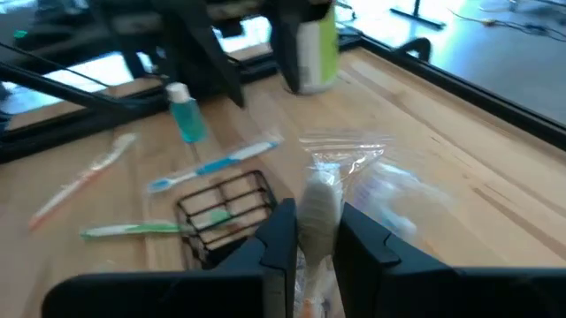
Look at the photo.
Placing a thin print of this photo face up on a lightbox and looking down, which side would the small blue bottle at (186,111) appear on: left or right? left
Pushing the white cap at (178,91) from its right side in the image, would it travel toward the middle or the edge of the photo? the edge
